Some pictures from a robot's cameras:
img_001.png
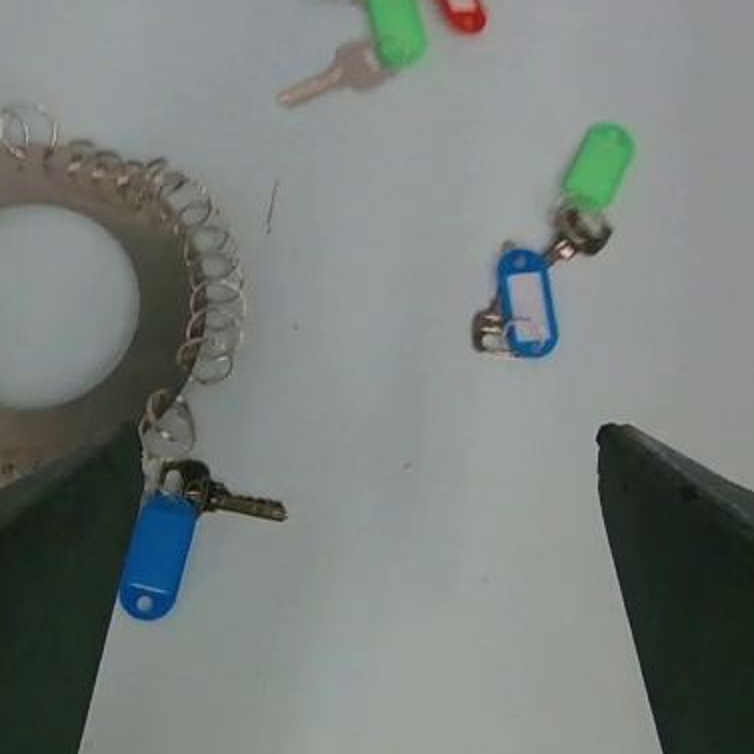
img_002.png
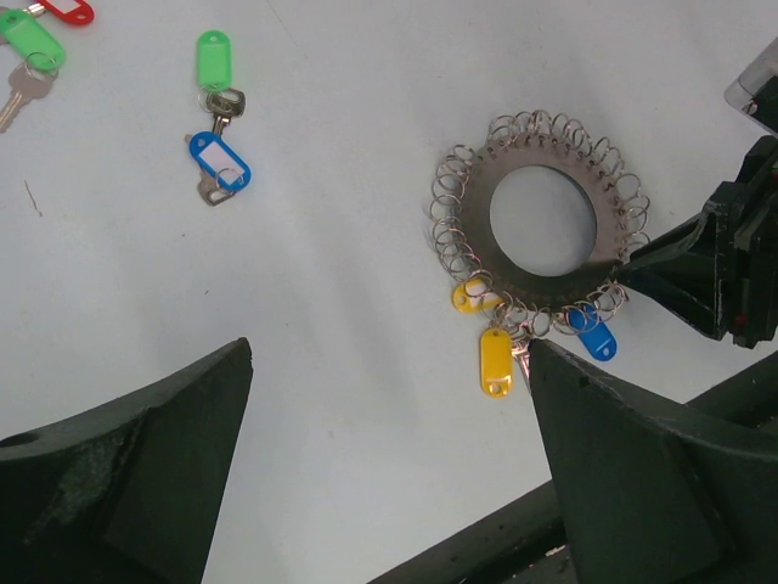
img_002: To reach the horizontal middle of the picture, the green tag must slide right.
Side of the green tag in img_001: right.
